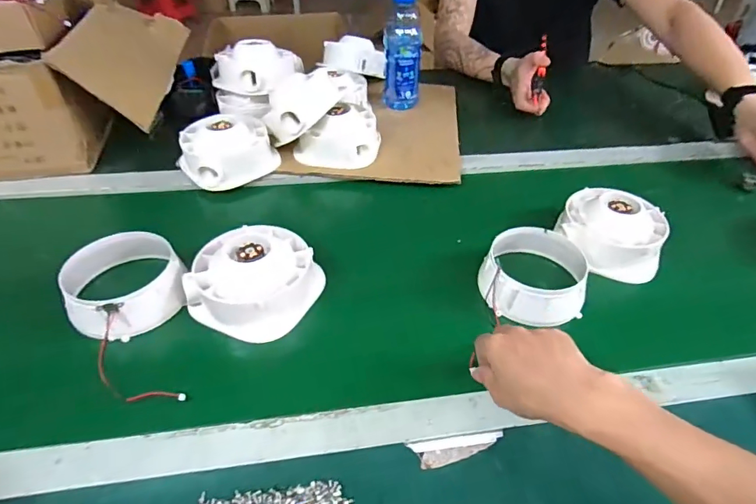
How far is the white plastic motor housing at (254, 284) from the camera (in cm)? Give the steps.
Edges: (182, 282), (326, 282)
True size ≈ 16.6 cm
Apparent size = 326 − 182 = 144 px
Focal length ≈ 460 px
Distance from the camera = focal length × true size ÷ apparent size = 460 × 16.6 ÷ 144 = 53.0 cm
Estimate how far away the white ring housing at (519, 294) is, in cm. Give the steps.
Edges: (477, 276), (588, 276)
True size ≈ 13.1 cm
Apparent size = 588 − 477 = 111 px
Distance from the camera = focal length × true size ÷ apparent size = 460 × 13.1 ÷ 111 = 54.3 cm
